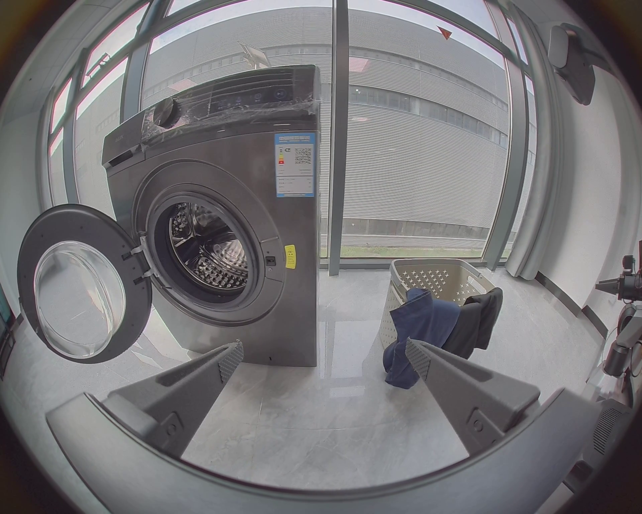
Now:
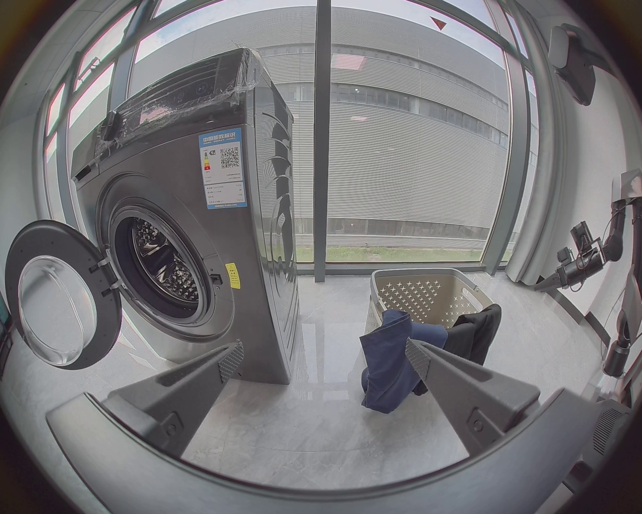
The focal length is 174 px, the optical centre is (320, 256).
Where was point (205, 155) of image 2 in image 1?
[280, 151]
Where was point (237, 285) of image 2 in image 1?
[292, 265]
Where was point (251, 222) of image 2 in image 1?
[314, 210]
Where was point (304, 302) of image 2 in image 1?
[321, 294]
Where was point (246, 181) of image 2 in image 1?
[315, 176]
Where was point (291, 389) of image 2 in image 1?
[318, 371]
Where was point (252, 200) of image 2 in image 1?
[317, 192]
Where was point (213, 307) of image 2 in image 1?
[259, 289]
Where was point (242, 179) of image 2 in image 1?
[312, 175]
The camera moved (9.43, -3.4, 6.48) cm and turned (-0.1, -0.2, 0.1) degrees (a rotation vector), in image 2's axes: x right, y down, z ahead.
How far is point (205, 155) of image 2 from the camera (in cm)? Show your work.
In image 1: (280, 151)
Lens distortion: too large to triangulate
Estimated depth ≈ 19.5 cm
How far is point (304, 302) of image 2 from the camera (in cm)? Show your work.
In image 1: (321, 294)
Lens distortion: small
With the camera's turn undone = (321, 294) rotated by (0.1, 0.2, -0.1) degrees = (322, 294)
Shift in x = 322 − 304 = 18 px
Pixels from centre = 322 − 320 = 2 px
Depth = (focal length × move right − pixels from centre × move ahead) ÷ shift = (174 × 9.43 − 2 × 6.48) ÷ 18 = (1640.82 − 12.96) ÷ 18 = 1627.86 ÷ 18 = 90.4 cm
